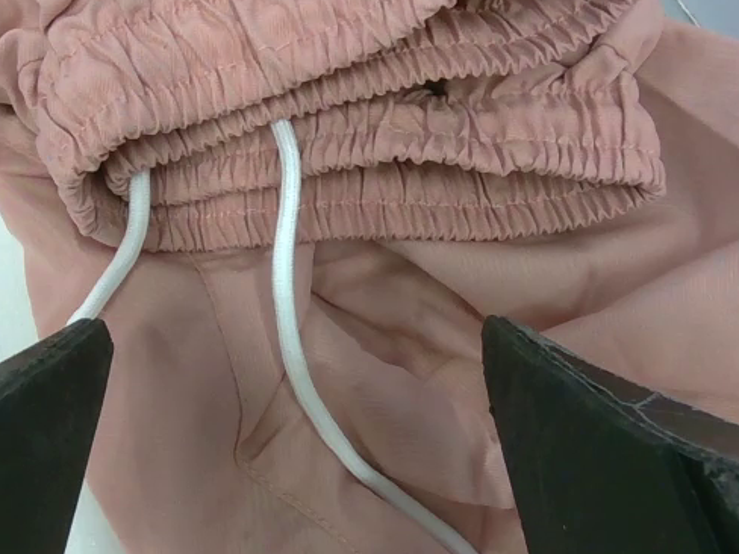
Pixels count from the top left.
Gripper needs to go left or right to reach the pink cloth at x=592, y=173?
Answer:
right
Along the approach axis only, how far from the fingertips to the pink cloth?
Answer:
1.5 inches
